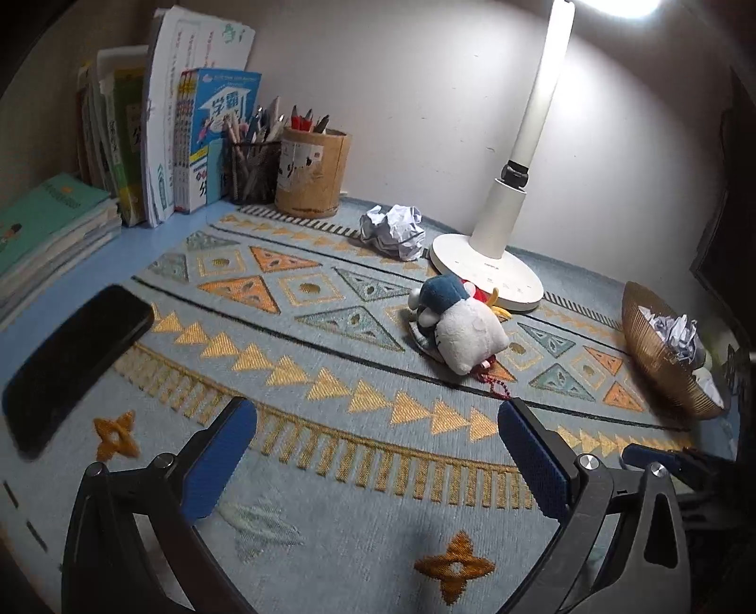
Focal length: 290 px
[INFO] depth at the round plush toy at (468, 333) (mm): 193
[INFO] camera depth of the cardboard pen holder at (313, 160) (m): 0.321
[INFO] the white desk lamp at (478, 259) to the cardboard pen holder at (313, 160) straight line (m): 0.243
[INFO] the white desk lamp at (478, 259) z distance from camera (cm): 34.8
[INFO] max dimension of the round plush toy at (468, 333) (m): 0.075
